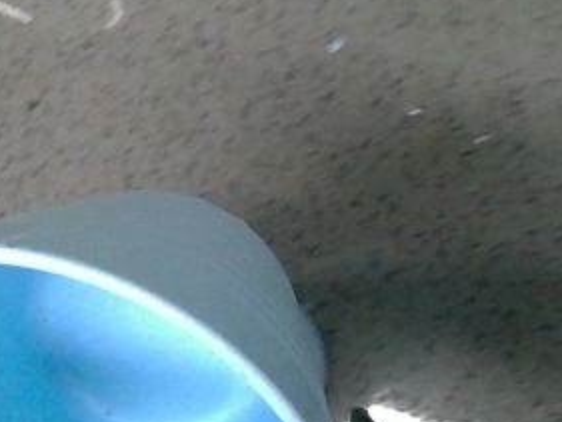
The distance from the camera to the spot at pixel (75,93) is 0.301 meters.
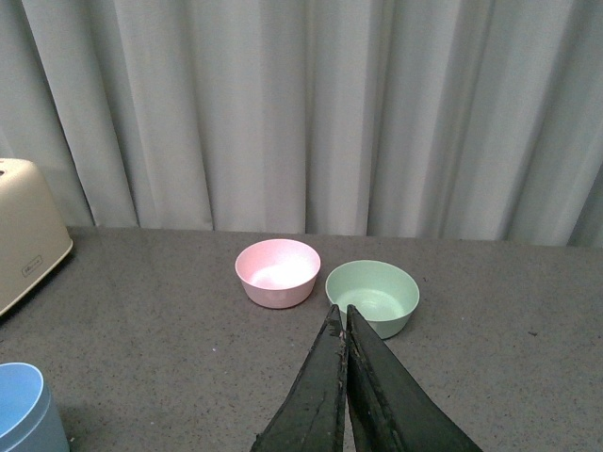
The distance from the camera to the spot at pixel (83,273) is 0.588 meters.
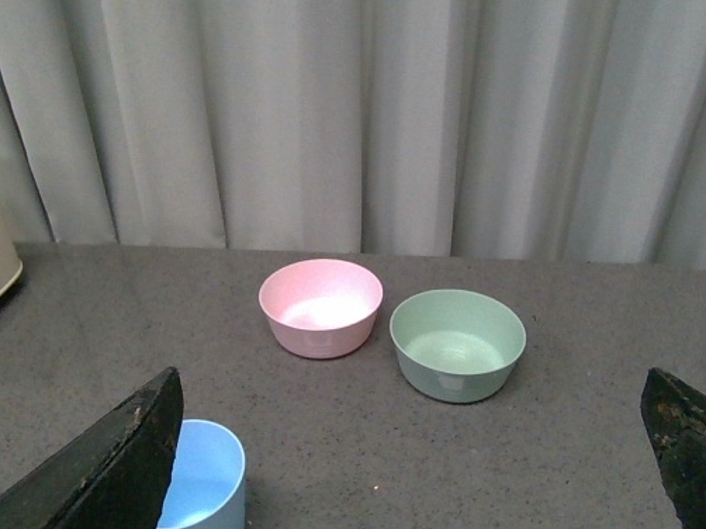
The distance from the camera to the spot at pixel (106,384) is 0.504 meters.
